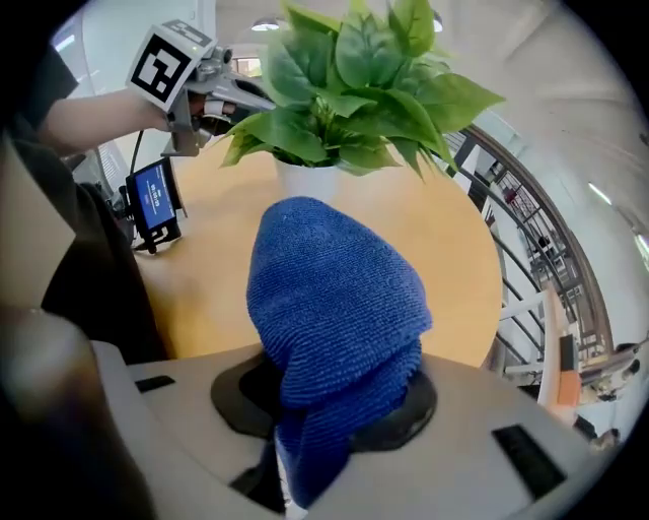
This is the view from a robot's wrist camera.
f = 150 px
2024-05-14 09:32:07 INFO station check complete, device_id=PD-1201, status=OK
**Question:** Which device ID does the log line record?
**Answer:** The log line records the device ID PD-1201.

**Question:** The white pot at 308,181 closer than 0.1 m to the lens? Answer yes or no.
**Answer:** no

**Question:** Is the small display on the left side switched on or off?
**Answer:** It is switched on, showing a blue screen.

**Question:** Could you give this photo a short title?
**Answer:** Blue Cloth Beside a Potted Plant

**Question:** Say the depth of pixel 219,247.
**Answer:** about 0.215 m

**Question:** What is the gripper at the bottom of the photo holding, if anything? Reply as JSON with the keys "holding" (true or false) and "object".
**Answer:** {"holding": true, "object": "blue cloth"}

